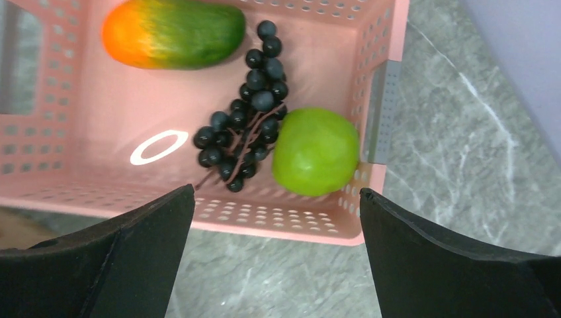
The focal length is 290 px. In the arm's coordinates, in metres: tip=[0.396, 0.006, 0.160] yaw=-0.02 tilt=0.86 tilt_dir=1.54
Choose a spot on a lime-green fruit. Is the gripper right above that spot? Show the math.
Lime-green fruit: pixel (318, 144)
Where the gripper would land: (277, 178)
Offset right in the image: about 0.033 m
Offset up in the image: about 0.029 m
Image right, in the arm's axes = (cos(yaw), sin(yaw)) = (cos(-0.02), sin(-0.02)) = (1.000, -0.020)
Image up, in the arm's axes = (-sin(yaw), cos(yaw)) = (0.020, 1.000)
Move = offset right * image right + offset up * image up = 0.033 * (1.000, -0.020) + 0.029 * (0.020, 1.000) = (0.034, 0.028) m
New position = tip + move = (0.396, 0.006) + (0.034, 0.028) = (0.430, 0.034) m
Length of the move = sqrt(0.034^2 + 0.028^2) = 0.044 m
Lined up (within 0.02 m)? 0.044 >= 0.02, so no
